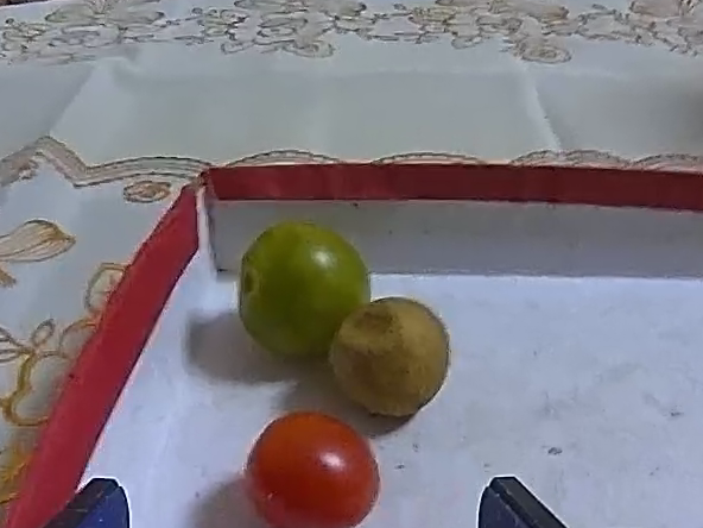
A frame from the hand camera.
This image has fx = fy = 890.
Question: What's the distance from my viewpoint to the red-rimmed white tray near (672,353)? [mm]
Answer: 226 mm

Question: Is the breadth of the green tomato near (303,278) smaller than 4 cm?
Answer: yes

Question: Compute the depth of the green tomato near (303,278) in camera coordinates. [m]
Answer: 0.215 m

